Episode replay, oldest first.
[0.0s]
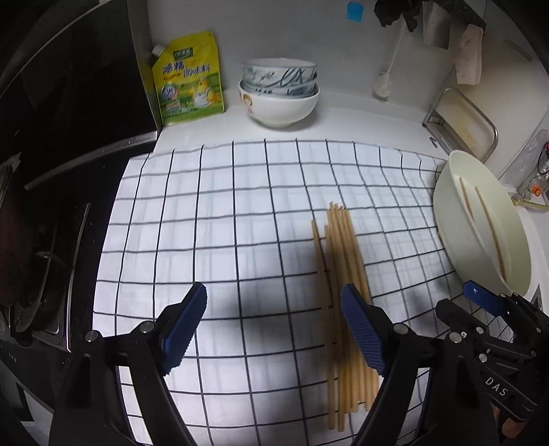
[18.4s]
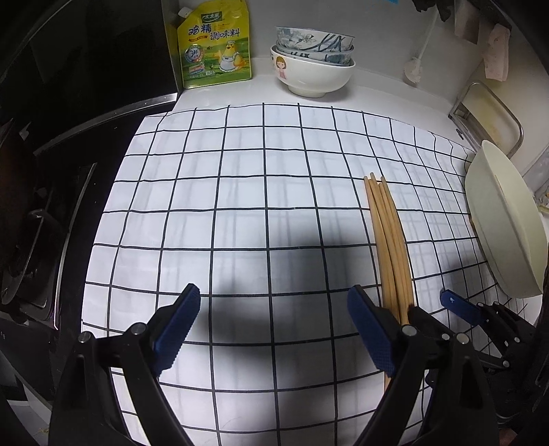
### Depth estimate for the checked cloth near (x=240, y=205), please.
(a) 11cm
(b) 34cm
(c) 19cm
c

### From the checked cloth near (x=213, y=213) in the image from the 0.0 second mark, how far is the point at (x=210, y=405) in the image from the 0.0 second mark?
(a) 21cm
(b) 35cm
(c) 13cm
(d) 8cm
a

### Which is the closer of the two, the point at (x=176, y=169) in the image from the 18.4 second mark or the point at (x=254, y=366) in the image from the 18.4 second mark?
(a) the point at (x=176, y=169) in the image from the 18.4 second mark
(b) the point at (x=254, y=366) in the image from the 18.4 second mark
b

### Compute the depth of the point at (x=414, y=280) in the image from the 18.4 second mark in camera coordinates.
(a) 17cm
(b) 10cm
a

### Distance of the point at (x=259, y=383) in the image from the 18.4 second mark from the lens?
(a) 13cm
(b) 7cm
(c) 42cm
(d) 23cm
a

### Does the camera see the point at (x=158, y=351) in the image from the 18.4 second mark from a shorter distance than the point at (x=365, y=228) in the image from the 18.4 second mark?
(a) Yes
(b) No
a

